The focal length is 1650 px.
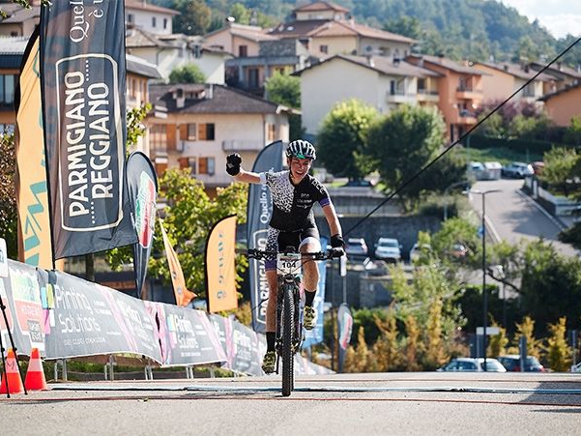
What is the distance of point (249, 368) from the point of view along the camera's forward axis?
3275 centimetres

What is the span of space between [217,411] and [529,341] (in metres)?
58.0

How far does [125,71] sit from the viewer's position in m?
19.7

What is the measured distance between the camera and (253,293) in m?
34.9

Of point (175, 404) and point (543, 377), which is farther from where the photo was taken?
point (543, 377)

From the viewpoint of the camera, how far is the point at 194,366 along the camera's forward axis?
33064 mm

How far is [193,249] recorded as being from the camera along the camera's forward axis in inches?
2223

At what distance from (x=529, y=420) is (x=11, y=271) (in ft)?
22.5

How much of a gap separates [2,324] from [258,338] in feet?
58.3

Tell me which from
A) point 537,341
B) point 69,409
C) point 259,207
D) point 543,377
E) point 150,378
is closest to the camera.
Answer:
point 69,409

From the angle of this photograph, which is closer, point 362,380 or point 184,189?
point 362,380

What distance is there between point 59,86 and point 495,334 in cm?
5109

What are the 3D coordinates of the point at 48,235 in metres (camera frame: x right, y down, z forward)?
(-3.19, 0.23, 21.85)

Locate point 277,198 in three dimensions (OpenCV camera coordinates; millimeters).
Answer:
(-113, -174, 14891)

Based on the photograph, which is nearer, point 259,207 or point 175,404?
point 175,404

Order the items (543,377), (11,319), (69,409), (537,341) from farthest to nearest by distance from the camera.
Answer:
1. (537,341)
2. (543,377)
3. (11,319)
4. (69,409)

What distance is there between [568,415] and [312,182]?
11.6 feet

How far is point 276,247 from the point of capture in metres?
14.9

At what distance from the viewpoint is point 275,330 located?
15024mm

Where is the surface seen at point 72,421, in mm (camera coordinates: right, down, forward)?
(-1574, 1476, 11962)

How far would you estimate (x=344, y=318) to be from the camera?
2057 inches

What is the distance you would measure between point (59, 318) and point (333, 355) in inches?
1596

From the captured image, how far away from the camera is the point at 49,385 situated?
53.8ft
